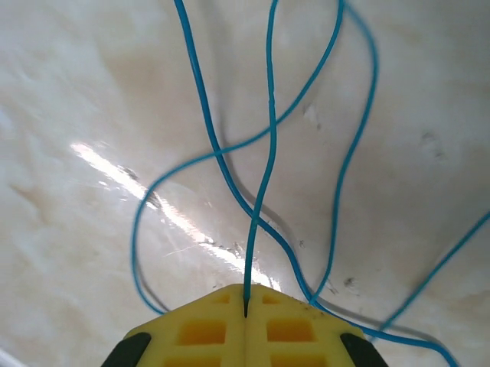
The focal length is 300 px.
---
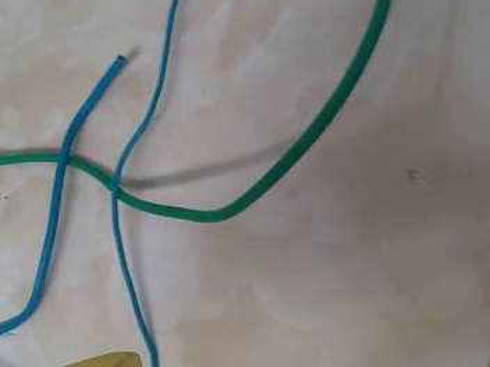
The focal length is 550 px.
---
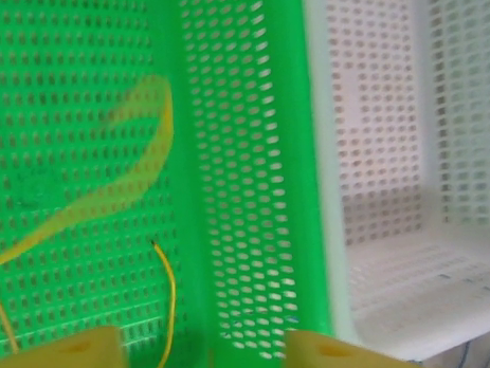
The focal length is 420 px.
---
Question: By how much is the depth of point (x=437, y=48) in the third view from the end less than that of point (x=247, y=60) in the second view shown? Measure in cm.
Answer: 3.7

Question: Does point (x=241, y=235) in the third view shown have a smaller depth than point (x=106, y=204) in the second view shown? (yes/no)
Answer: no

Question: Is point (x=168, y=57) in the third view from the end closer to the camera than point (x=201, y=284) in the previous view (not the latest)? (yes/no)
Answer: yes

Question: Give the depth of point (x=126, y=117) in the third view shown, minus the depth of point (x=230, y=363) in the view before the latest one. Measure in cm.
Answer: 10.7

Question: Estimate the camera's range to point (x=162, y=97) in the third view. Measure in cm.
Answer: 27.7

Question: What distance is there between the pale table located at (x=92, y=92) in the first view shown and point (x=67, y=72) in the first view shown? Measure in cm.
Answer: 1.4

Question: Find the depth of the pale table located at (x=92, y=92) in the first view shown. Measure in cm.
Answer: 13.4

